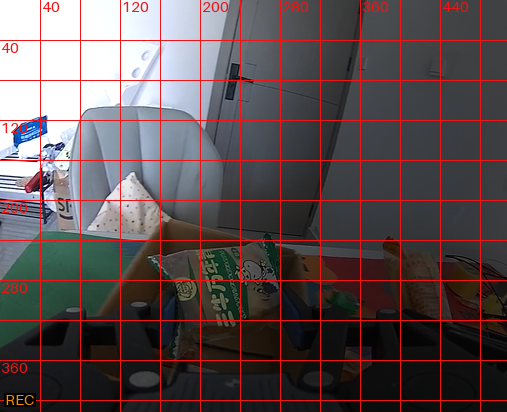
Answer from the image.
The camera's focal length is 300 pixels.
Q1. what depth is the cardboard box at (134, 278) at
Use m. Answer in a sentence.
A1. From the viewpoint of this photo, the cardboard box at (134, 278) is 0.23 meters away.

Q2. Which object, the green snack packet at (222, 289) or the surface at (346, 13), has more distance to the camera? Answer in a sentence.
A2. Measured from the camera, the farther of the green snack packet at (222, 289) and the surface at (346, 13) is the surface at (346, 13).

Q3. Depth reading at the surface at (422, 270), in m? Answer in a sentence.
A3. From the viewpoint of this photo, the surface at (422, 270) is 0.17 meters away.

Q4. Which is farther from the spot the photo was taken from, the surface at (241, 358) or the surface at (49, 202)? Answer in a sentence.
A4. Out of the surface at (241, 358) and the surface at (49, 202), the one further from the camera is the surface at (49, 202).

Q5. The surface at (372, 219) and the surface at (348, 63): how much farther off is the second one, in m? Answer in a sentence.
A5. The front-to-back separation from the surface at (372, 219) back to the surface at (348, 63) is 0.27 meters.

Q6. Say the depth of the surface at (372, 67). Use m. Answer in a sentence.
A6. The camera depth at the surface at (372, 67) is 1.51 meters.

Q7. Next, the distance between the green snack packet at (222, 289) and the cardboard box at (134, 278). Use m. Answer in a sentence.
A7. The estimated distance from the cardboard box at (134, 278) to the green snack packet at (222, 289) is 0.13 meters.

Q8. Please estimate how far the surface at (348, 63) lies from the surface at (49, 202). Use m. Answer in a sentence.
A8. Measured point to point, the surface at (348, 63) and the surface at (49, 202) are 2.12 meters apart.

